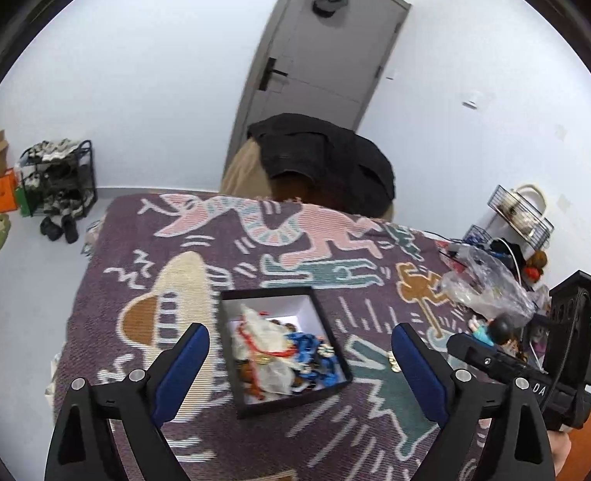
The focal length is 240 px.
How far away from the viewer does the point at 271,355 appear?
0.653 ft

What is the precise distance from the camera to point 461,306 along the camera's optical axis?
1.428ft

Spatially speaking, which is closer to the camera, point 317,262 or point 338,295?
point 338,295

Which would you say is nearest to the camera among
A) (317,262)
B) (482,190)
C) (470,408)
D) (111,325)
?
(470,408)

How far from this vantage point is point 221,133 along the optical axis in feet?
4.757

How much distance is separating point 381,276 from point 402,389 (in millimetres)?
219

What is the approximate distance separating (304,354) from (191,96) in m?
1.578

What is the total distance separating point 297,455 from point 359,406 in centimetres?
9.4

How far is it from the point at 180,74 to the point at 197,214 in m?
1.327

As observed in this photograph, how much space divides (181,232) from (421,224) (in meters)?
1.162

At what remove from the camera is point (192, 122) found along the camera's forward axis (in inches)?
52.12

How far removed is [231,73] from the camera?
3.908ft

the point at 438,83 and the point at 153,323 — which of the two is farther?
the point at 438,83

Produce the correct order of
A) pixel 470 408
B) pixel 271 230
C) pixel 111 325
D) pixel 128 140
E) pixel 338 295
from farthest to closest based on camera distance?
pixel 128 140
pixel 271 230
pixel 338 295
pixel 111 325
pixel 470 408

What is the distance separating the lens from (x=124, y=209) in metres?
0.324

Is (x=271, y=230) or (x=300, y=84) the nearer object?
(x=271, y=230)

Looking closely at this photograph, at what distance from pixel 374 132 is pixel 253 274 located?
1.551m

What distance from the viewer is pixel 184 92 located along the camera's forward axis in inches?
46.18

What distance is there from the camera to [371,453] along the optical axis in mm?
169

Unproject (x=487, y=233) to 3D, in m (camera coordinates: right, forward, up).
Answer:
(0.807, 0.768, 0.046)

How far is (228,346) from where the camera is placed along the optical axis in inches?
7.38

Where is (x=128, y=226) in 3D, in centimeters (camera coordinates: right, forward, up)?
(-26.3, 30.9, 2.6)

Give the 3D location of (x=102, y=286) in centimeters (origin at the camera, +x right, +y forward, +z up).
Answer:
(-23.9, 22.0, -5.2)
